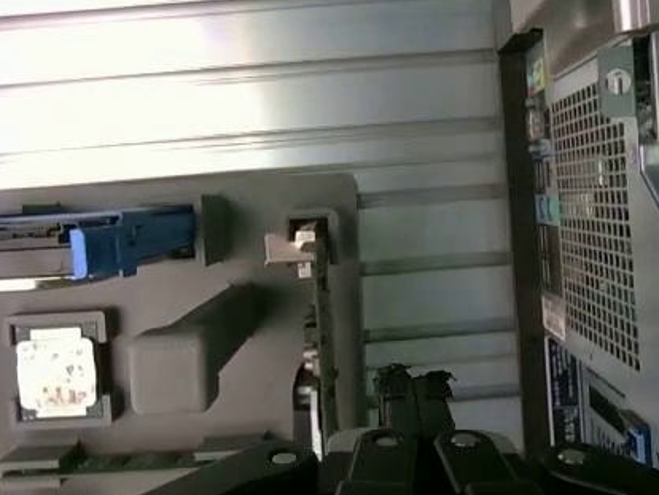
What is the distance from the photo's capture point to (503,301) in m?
0.359

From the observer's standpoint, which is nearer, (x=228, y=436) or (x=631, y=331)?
(x=631, y=331)

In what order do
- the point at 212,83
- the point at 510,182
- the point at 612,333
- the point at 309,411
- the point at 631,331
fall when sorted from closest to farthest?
1. the point at 631,331
2. the point at 612,333
3. the point at 309,411
4. the point at 510,182
5. the point at 212,83

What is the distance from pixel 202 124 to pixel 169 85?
0.030 metres

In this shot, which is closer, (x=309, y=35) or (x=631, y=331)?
(x=631, y=331)

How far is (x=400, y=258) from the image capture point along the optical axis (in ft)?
1.193

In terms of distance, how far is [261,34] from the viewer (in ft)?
1.173

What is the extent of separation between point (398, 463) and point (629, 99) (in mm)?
160

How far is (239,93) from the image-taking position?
0.362 meters

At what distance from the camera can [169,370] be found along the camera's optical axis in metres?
0.228

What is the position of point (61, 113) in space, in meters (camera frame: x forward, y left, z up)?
(0.371, 0.155, 0.078)

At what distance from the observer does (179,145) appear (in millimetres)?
369

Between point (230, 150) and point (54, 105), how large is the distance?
10.5 centimetres

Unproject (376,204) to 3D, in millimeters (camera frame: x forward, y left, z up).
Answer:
(362, -28, 25)

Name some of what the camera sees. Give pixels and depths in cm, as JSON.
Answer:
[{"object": "gpu", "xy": [319, 344], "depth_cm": 28.6}, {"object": "grey holder tray", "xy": [252, 249], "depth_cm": 36.5}, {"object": "green RAM stick", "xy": [110, 460], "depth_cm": 36.5}, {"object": "processor", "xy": [56, 374], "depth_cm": 36.1}, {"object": "hard drive", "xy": [31, 245], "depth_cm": 21.9}]

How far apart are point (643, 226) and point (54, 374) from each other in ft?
1.019

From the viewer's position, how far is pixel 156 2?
36.0cm

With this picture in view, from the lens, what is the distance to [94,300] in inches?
14.64
